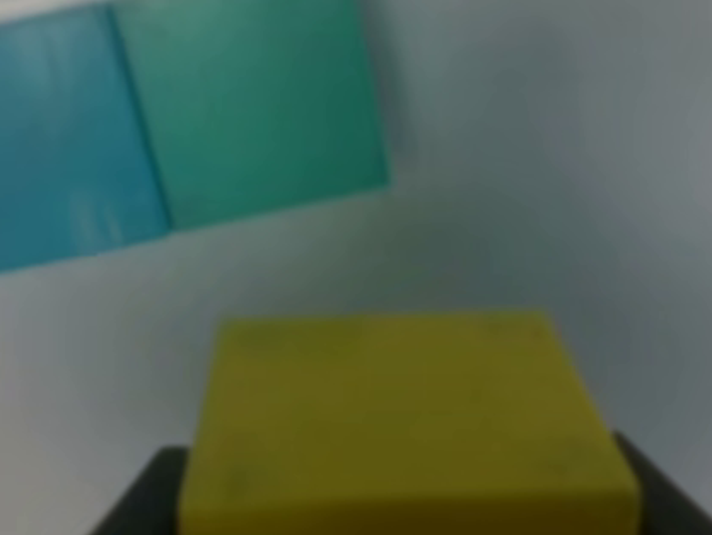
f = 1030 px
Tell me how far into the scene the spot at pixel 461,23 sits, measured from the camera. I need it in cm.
21.7

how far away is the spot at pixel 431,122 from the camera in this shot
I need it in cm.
22.1

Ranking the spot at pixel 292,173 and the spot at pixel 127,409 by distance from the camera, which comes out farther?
spot at pixel 127,409

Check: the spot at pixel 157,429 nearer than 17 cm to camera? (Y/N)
N

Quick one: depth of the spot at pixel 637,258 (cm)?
23.9

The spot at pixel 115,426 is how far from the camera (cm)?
23.0

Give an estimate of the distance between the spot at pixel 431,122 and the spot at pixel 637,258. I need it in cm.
5.9

